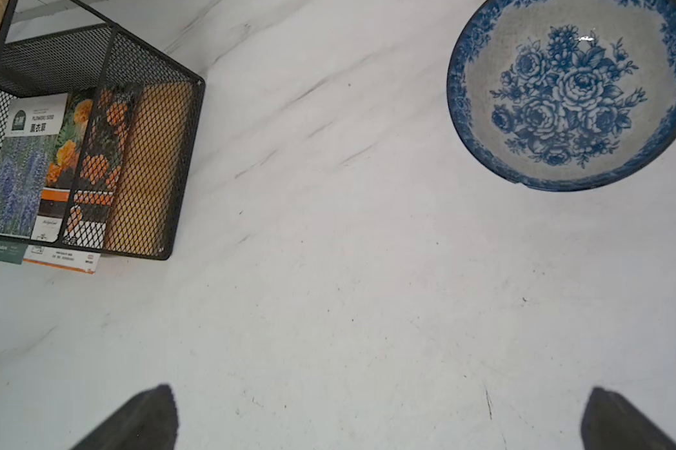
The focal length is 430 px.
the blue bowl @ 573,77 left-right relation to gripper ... right
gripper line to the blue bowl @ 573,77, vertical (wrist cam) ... 16mm up
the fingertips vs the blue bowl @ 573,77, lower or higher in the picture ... lower
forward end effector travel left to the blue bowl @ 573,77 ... 199mm
